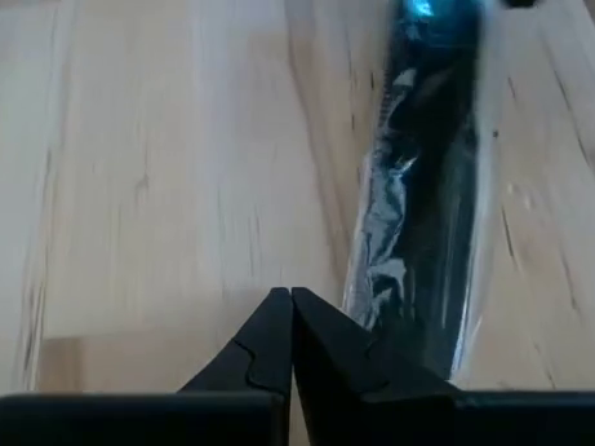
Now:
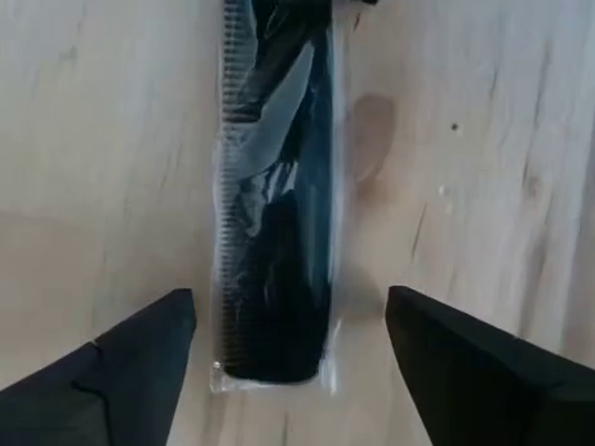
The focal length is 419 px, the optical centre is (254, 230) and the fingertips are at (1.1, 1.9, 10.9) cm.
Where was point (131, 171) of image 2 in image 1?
[218, 261]
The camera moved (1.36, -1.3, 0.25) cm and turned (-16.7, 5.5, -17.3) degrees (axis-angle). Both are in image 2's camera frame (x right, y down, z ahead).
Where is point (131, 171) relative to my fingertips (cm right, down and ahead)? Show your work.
Match in image 1: (218, 261)
Lens distortion: small
With the camera's turn undone = (218, 261) rotated by (16.7, -5.5, 17.3) degrees = (187, 120)
Parallax in x = 187 - 131 = 56 px
Pixels from centre = 187 - 254 = -67 px
Depth = (focal length · move right - pixels from centre · move ahead) / parallax = (419 · 1.36 - (-67) · 0.25) / 56 = (569.84 - (-16.75)) / 56 = 586.59 / 56 = 10.5 cm
Right of the camera = (x - centre x) · depth / focal length = (131 - 254) · 10.5 / 419 = -3.1 cm
Down from the camera = (y - centre y) · depth / focal length = (171 - 230) · 10.5 / 419 = -1.5 cm
From the fingertips = (right, down, depth) - fingertips = (-3.1, -1.5, 10.5) - (1.1, 1.9, 10.9) = (-4.2, -3.4, -0.4) cm
Between the fingers? no
